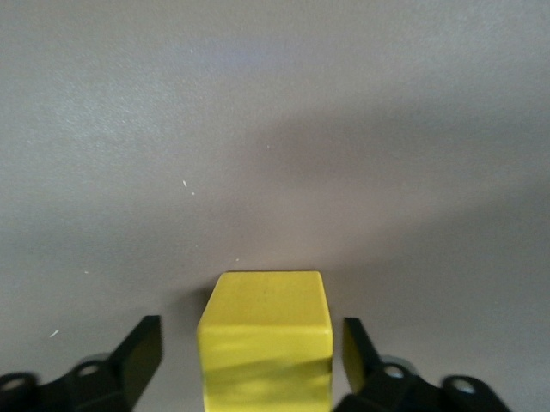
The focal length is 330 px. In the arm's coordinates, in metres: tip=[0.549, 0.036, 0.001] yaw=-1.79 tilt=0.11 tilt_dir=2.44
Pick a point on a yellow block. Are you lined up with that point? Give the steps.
Yellow block: pixel (264, 334)
Spot straight below the gripper: (255, 328)
Gap right in the image ≈ 0.008 m
Gap up in the image ≈ 0.020 m
Image right, in the arm's axes = (cos(yaw), sin(yaw)) = (cos(-1.79), sin(-1.79)) = (-0.217, -0.976)
Image up, in the arm's axes = (-sin(yaw), cos(yaw)) = (0.976, -0.217)
Move = gap right · image right + gap up · image up = 0.008 · (-0.217, -0.976) + 0.020 · (0.976, -0.217) = (0.018, -0.012) m
New position = tip + move = (0.549, 0.036) + (0.018, -0.012) = (0.567, 0.024) m
Length of the move = √(0.018² + (-0.012)²) = 0.022 m
Lined up (within 0.02 m)? 0.022 ≥ 0.02, so no
